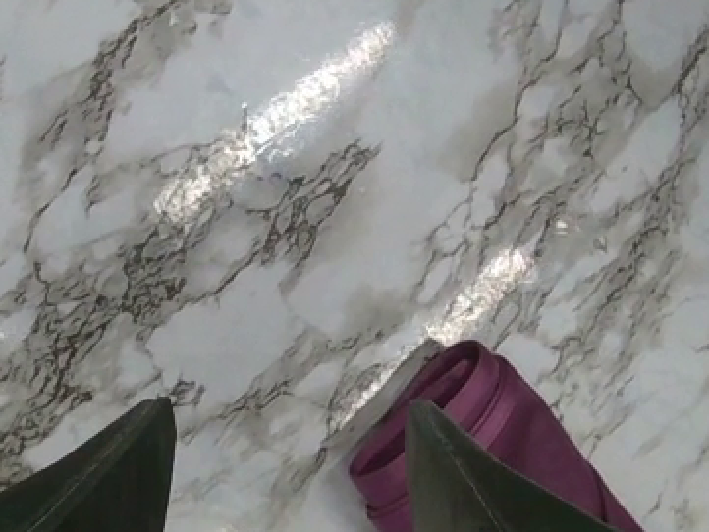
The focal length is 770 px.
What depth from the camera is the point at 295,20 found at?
31.9 cm

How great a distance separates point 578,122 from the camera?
14.46 inches

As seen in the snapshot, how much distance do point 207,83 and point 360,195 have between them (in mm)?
76

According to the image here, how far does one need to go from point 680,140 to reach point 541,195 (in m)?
0.09

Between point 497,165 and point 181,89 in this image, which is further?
point 497,165

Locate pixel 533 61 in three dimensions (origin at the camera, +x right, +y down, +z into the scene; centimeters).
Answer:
(8.1, -9.2, 36.0)

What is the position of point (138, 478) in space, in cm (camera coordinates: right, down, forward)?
(-3.4, 3.3, 11.7)

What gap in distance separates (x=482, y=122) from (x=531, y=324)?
0.09m

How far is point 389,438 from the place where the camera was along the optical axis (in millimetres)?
303

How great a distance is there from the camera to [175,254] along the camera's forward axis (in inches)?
11.58

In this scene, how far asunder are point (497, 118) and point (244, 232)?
12.8 cm

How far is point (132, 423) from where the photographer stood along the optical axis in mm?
127

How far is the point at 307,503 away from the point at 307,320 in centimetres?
7.4

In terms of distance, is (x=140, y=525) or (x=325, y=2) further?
(x=325, y=2)

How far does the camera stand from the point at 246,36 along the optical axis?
311mm

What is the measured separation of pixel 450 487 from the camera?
0.10 meters

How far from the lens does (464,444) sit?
11.6 cm

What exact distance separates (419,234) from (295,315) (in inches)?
2.57

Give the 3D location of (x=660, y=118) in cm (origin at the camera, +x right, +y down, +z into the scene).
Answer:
(14.8, -7.1, 38.5)

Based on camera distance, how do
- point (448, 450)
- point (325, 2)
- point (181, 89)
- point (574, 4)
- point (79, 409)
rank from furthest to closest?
1. point (574, 4)
2. point (325, 2)
3. point (181, 89)
4. point (79, 409)
5. point (448, 450)

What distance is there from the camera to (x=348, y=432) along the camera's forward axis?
0.32m

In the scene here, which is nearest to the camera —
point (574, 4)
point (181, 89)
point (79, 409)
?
point (79, 409)

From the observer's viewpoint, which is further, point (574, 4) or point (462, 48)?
point (574, 4)
